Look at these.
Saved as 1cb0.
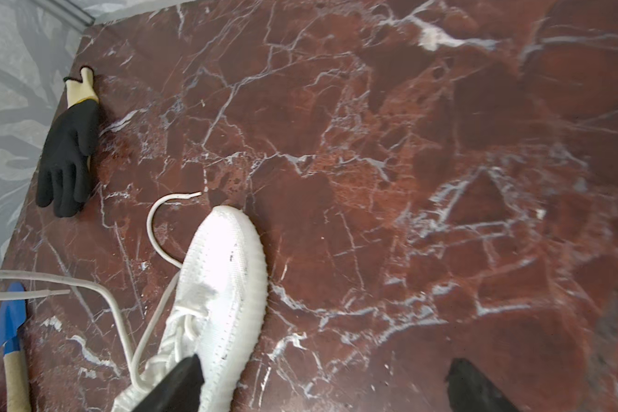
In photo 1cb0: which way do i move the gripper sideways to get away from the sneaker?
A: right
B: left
A: right

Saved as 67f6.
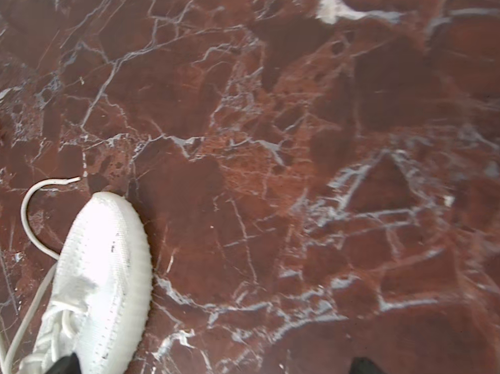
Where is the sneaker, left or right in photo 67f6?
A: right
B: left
B: left

